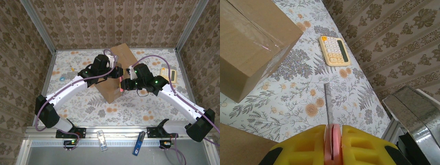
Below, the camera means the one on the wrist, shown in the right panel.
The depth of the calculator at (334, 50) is 20.8 inches.
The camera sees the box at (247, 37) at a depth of 7.3 inches.
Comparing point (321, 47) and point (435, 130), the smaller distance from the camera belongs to point (435, 130).
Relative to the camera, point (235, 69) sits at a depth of 6.7 inches.
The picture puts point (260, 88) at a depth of 12.9 inches.
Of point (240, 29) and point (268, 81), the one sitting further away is point (268, 81).
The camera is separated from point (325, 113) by 16.6 inches.
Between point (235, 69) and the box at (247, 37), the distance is 1.9 inches.
